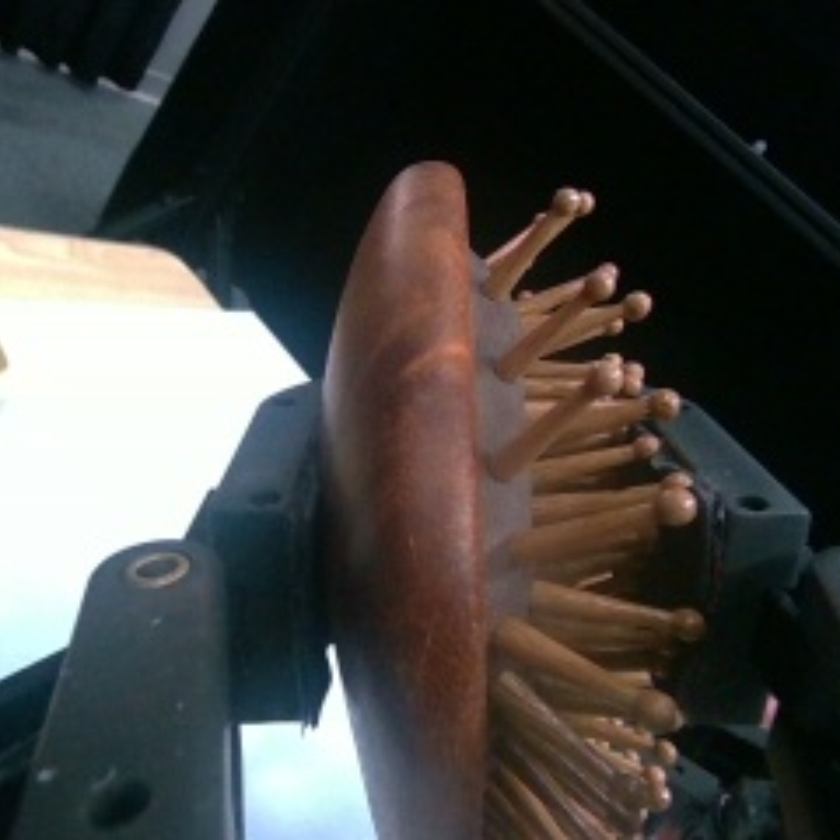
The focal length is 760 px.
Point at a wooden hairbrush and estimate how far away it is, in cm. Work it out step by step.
Pixel: (502, 509)
Edges: (332, 505), (689, 493)
Size in pixels = √((689 − 332)² + (505 − 493)²) = 357 px
Real size ≈ 3.9 cm
Depth = focal length × real size ÷ size in pixels = 760 × 3.9 ÷ 357 = 8.3 cm
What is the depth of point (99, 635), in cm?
6.4
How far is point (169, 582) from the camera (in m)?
0.071
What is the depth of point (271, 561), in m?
0.079
